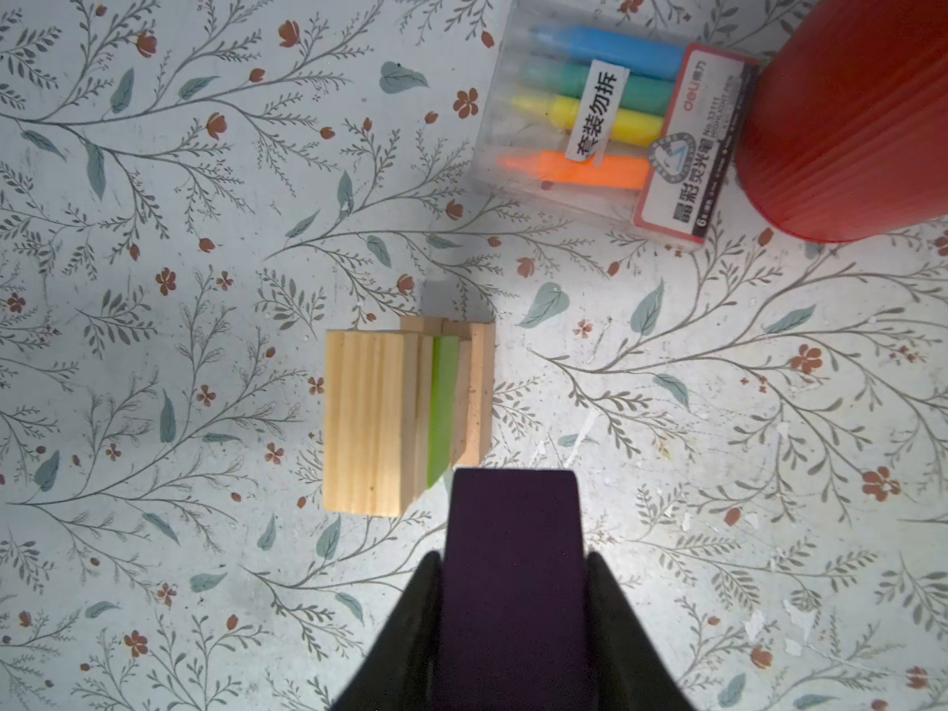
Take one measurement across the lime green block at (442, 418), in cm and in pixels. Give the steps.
Real span: about 5.9 cm
Edges: (439, 478), (447, 336)
Span in pixels = sqrt((447 - 439)^2 + (478 - 336)^2) = 142 px
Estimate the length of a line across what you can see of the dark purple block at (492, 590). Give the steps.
Real span: about 2.8 cm
Edges: (442, 590), (584, 590)
Span in pixels = 584 - 442 = 142 px
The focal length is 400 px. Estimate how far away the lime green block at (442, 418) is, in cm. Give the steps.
Distance = focal length * real span / span in pixels = 400 * 5.9 / 142 = 16.6 cm
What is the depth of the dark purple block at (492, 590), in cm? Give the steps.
Distance = focal length * real span / span in pixels = 400 * 2.8 / 142 = 7.9 cm
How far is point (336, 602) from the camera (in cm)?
27.0
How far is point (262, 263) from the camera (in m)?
0.267
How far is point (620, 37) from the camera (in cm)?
21.4
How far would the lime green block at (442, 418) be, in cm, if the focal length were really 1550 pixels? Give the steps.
Distance = focal length * real span / span in pixels = 1550 * 5.9 / 142 = 64.4 cm
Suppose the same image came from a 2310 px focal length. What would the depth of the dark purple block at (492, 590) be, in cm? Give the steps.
Distance = focal length * real span / span in pixels = 2310 * 2.8 / 142 = 45.5 cm
